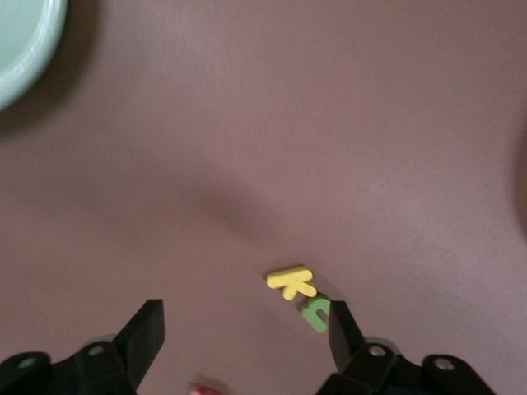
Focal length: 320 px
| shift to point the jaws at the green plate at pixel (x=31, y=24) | 0.145 m left; 0.174 m up |
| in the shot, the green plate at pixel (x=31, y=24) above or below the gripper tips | above |
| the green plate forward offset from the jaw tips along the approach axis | 0.061 m |
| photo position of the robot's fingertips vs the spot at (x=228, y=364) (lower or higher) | higher |
